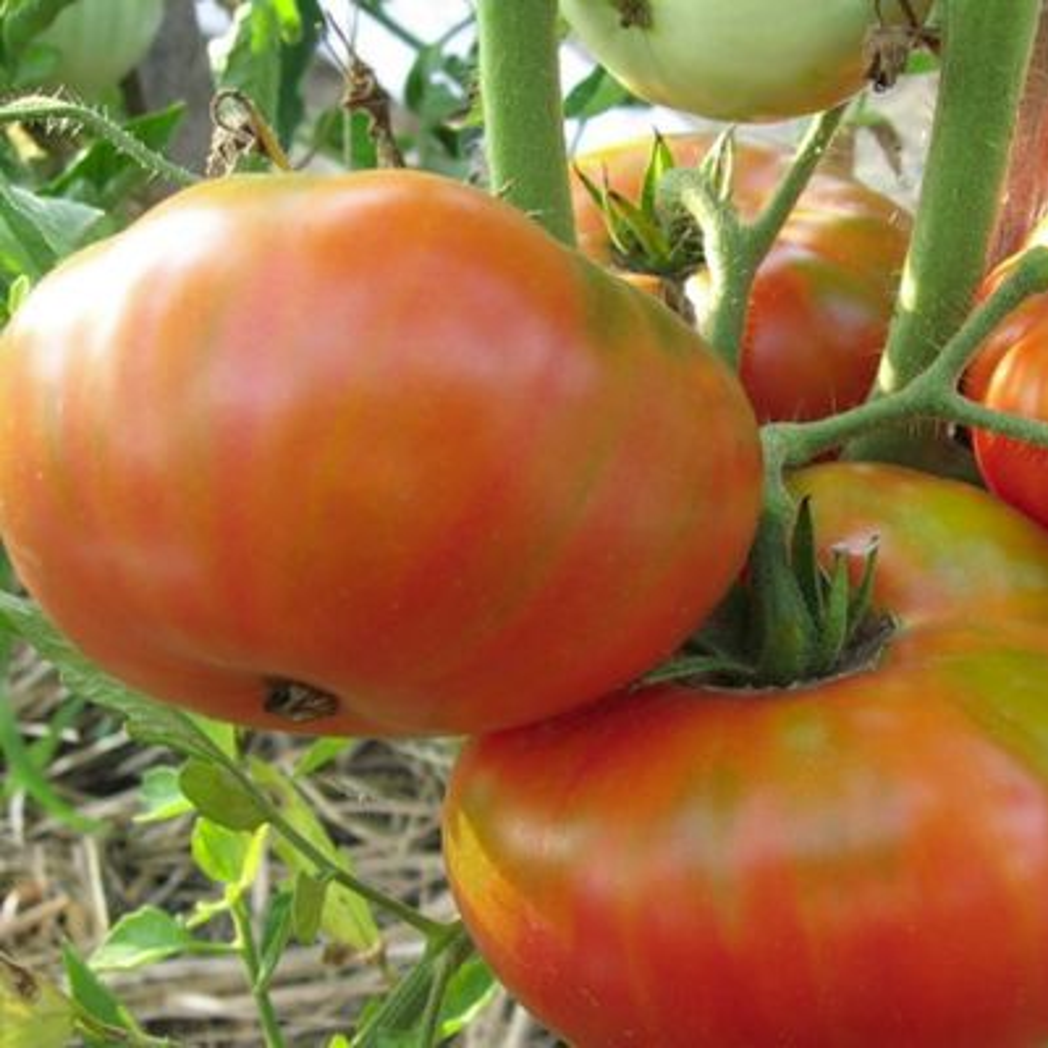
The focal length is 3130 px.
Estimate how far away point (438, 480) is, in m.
0.423
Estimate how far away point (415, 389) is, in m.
0.423
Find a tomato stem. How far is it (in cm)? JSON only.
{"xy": [1010, 425], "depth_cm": 48.6}
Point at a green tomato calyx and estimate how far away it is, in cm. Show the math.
Location: (787, 617)
Opposite edges: (643, 682), (876, 564)
Size in pixels = √((876 - 643)² + (682 - 564)²) = 261 px
Physical size ≈ 4.1 cm
Distance = focal length · physical size / size in pixels = 3130 · 4.1 / 261 = 49.2 cm
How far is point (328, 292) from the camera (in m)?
0.426
